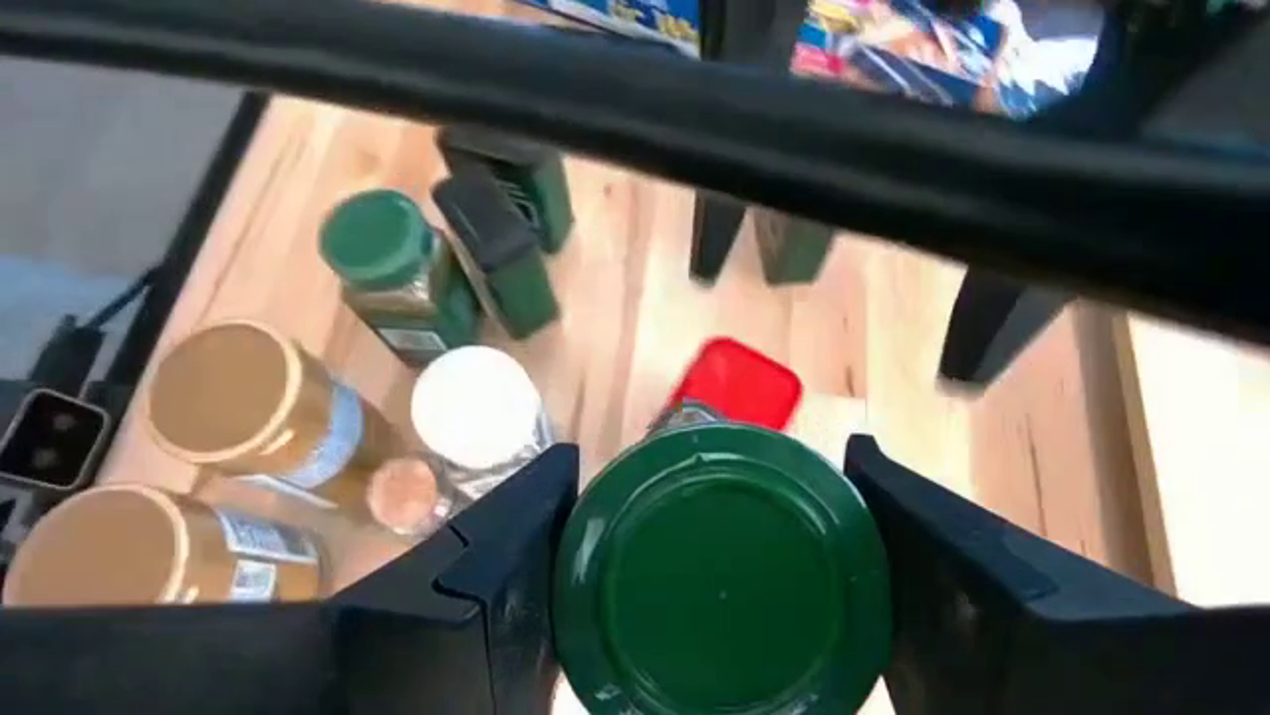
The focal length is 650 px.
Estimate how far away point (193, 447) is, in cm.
23.0
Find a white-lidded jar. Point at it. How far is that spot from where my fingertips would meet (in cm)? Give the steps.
Where the fingertips would meet: pixel (710, 472), depth ≈ 10.9 cm
White-lidded jar: pixel (479, 416), depth ≈ 23.8 cm
Ahead = object depth - fingertip depth = 23.8 - 10.9 = 12.9 cm
Right of the fingertips ≈ -7.3 cm
Down from the fingertips ≈ 0.1 cm
Distance = sqrt(ahead^2 + right^2 + down^2) = sqrt(12.9^2 + (-7.3)^2 + 0.1^2) = 14.8 cm
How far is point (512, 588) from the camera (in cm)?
6.7
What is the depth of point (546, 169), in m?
0.324
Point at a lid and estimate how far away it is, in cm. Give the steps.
Pixel: (721, 602)
Edge pixels: (556, 569), (886, 569)
Apparent size = 886 - 556 = 330 px
True size ≈ 4.1 cm
Depth = focal length * true size / apparent size = 650 * 4.1 / 330 = 8.1 cm
